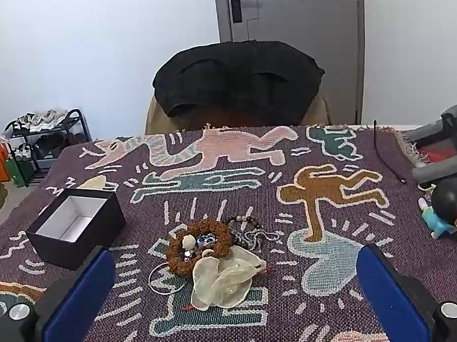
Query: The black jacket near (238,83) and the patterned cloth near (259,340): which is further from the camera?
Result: The black jacket
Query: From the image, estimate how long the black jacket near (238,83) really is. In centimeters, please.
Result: About 47.6 centimeters
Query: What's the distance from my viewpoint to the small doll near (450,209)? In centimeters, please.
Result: About 31.5 centimeters
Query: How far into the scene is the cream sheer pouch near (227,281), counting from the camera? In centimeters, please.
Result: About 31.9 centimeters
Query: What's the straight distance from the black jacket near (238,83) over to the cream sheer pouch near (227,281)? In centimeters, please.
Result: About 63.3 centimeters
